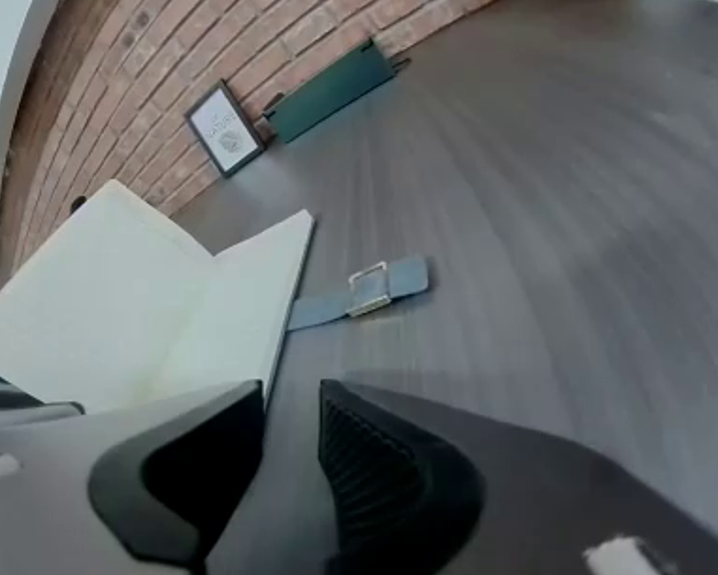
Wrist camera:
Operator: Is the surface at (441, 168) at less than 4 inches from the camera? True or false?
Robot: false
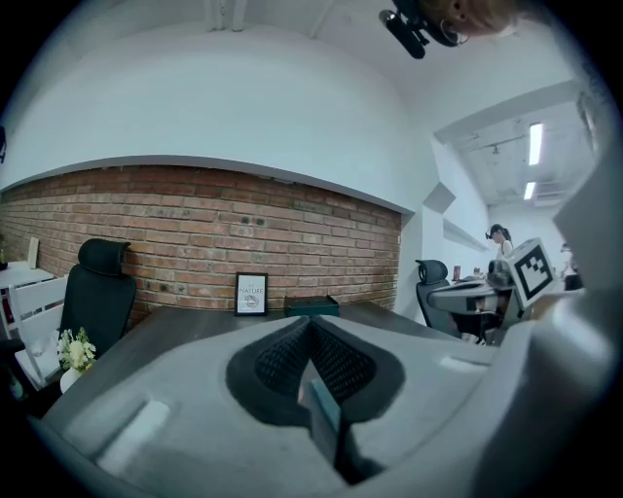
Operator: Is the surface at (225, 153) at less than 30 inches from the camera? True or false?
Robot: true
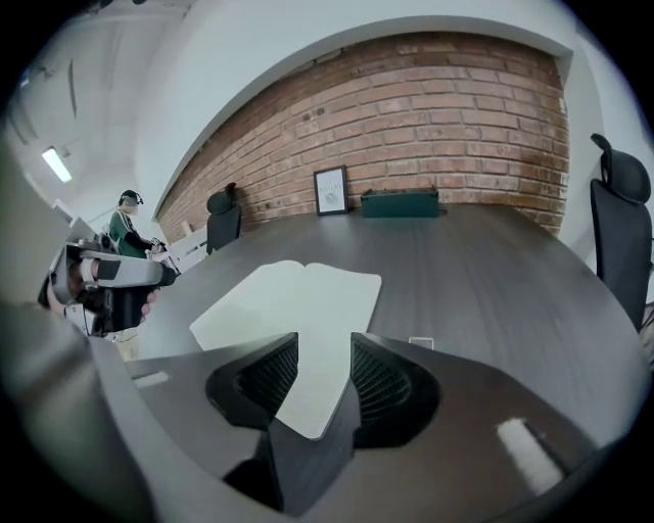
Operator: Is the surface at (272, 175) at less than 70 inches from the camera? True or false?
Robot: true
